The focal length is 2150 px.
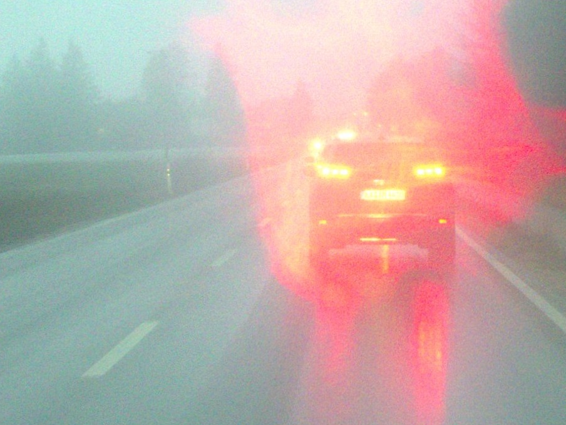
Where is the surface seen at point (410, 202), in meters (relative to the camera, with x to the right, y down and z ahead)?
(1.45, -0.12, 24.44)

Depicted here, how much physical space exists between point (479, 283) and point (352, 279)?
146 cm

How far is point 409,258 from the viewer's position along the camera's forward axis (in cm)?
2446

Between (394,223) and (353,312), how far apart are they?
3.69 feet

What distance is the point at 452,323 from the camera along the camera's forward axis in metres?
24.4

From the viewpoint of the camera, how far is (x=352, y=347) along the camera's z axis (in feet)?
80.4

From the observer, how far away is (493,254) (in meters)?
24.4

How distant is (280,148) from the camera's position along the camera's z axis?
24.6 m

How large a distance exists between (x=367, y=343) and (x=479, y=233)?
180 cm

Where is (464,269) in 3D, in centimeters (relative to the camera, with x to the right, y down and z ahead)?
(207, 64, 2445)

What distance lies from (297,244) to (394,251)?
1.11 m

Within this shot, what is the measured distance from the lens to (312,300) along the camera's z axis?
2441 centimetres

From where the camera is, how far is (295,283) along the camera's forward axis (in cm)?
2447

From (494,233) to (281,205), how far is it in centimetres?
245

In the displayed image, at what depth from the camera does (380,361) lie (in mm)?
24503

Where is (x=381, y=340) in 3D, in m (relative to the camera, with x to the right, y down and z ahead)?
(1.12, 1.44, 24.51)

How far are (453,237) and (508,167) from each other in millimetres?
1026

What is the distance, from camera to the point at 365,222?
24501 millimetres
